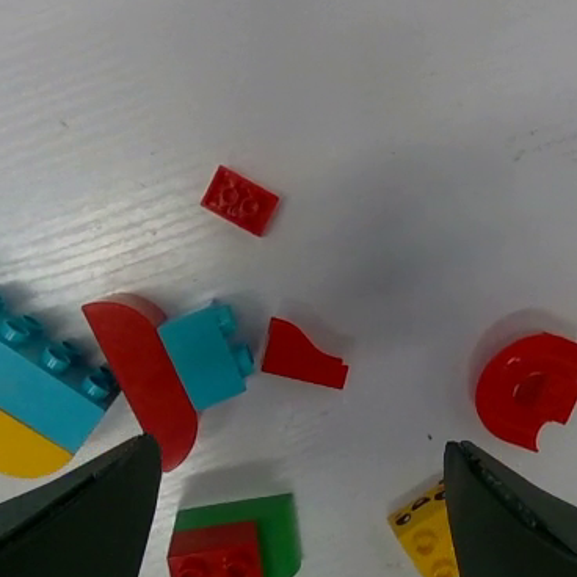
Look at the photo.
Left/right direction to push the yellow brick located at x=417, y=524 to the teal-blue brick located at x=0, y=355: left.
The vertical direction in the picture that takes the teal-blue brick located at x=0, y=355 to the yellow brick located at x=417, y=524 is down.
